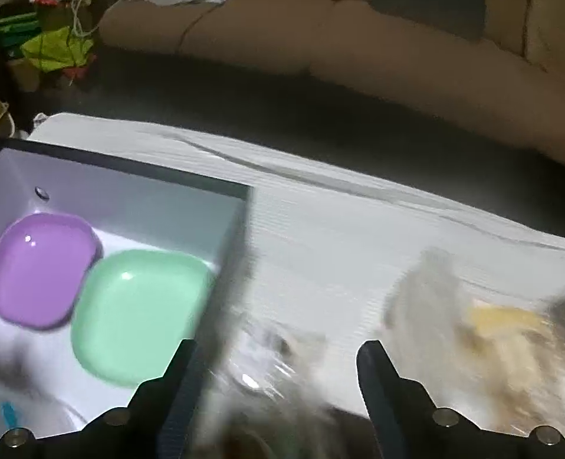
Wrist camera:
Question: Locate a white-covered table and estimate the distance from the camera (cm).
Answer: (347, 236), 38.7 centimetres

Question: depth from camera for the surface at (343, 439)
Answer: 22.6 centimetres.

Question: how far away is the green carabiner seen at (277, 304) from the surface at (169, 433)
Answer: Can't see any green carabiner.

Question: How much is the distance from the surface at (410, 144) to the brown sofa seen at (347, 23)?
Answer: 36.4 centimetres.

